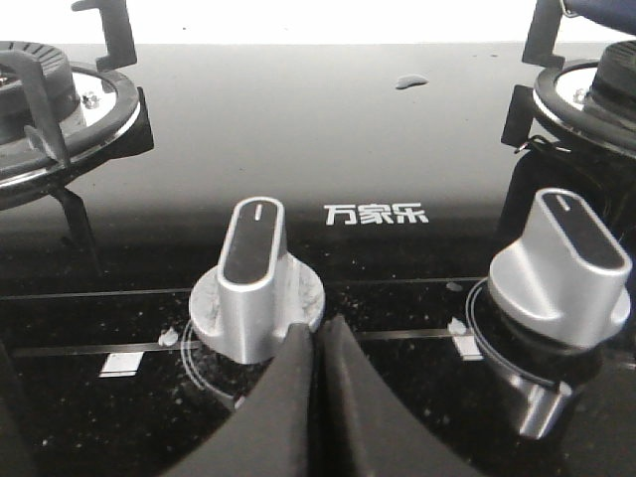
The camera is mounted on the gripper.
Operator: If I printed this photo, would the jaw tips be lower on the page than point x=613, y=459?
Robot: no
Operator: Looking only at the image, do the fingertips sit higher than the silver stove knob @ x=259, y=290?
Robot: no
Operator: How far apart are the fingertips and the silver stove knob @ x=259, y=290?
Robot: 1.0 inches
